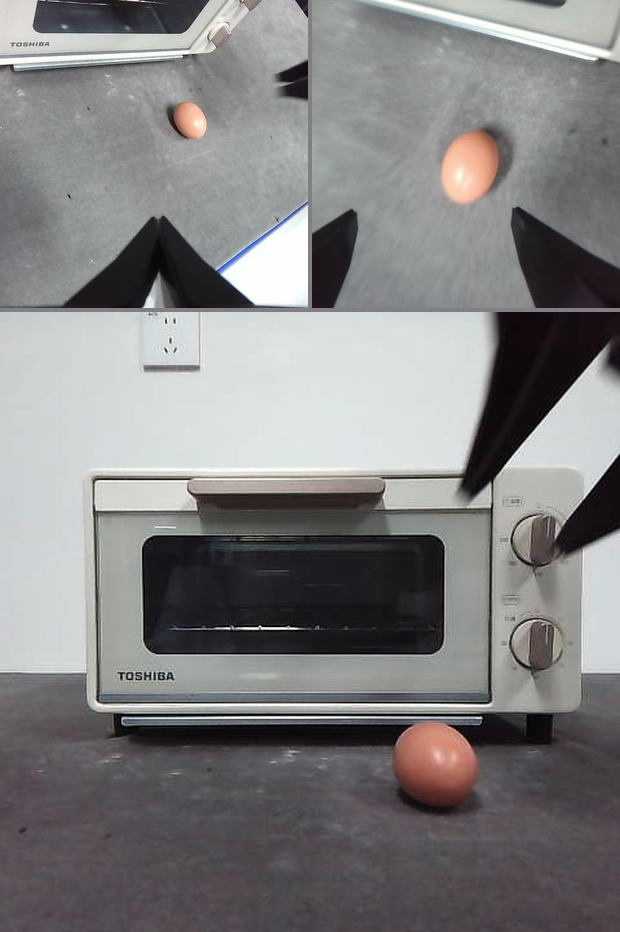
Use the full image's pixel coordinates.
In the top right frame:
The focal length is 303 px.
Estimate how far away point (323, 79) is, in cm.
34.9
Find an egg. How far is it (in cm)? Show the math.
Position in the image: (469, 167)
Edge pixels: (453, 200), (487, 132)
Size in pixels = sqrt((487 - 453)^2 + (200 - 132)^2) = 76 px
Physical size ≈ 6.1 cm
Distance = focal length * physical size / size in pixels = 303 * 6.1 / 76 = 24.3 cm
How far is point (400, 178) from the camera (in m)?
0.287
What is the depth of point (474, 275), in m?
0.245
